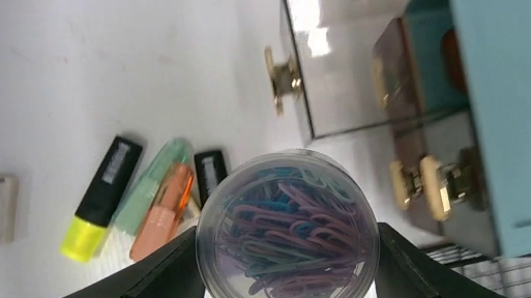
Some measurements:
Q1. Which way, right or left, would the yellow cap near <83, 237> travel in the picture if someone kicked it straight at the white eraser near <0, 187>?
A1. left

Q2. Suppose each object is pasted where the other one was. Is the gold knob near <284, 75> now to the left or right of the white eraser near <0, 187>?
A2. left

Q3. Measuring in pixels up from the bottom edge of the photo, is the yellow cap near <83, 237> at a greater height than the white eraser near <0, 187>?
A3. no

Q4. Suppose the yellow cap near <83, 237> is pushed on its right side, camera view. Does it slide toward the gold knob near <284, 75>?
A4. no

